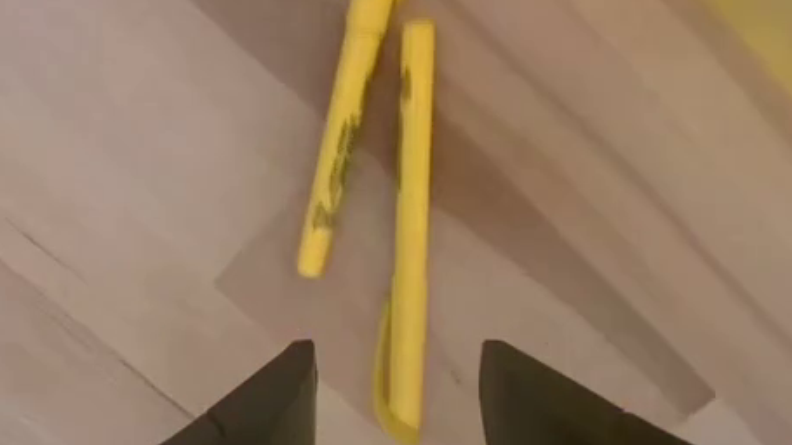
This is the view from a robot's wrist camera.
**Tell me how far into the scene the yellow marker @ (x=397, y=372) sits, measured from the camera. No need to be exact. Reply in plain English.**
190 mm from the camera.

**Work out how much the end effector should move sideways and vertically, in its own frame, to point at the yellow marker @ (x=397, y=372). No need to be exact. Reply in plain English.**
It's 6 mm right and 44 mm down in the gripper's frame.

